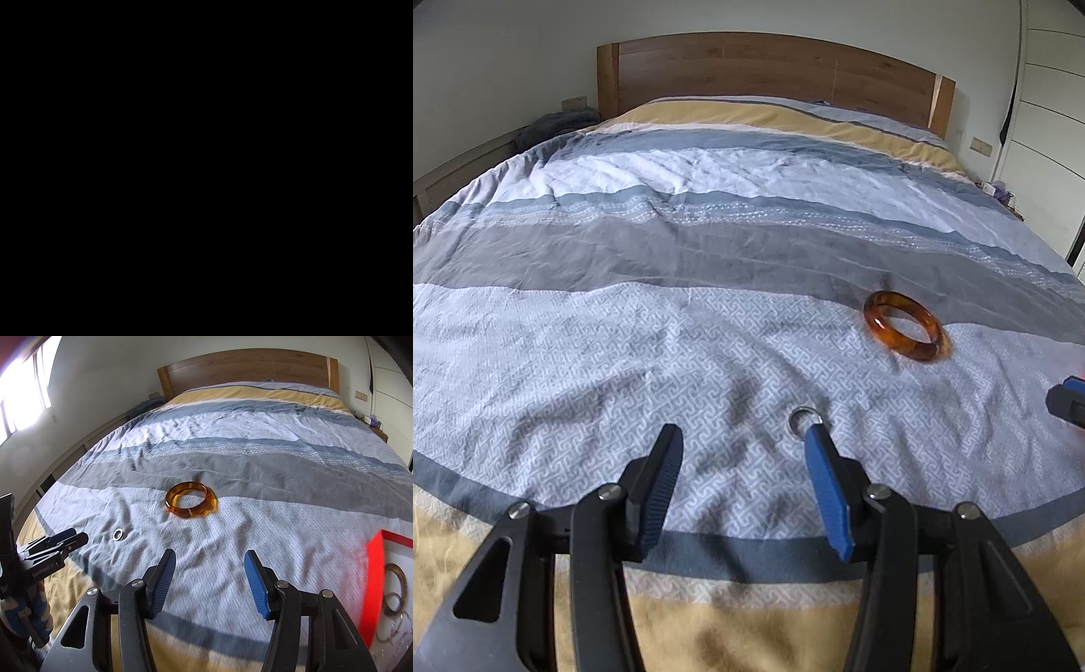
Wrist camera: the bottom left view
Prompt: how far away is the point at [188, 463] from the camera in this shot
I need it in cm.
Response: Approx. 34.6 centimeters.

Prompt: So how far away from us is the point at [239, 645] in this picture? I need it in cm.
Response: Approx. 11.1 centimeters.

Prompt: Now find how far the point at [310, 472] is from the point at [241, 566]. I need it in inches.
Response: Approx. 8.7 inches.

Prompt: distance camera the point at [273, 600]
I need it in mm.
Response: Approx. 67 millimeters.

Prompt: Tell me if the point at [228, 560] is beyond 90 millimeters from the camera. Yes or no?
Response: Yes.

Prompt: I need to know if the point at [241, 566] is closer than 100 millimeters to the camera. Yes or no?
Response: No.

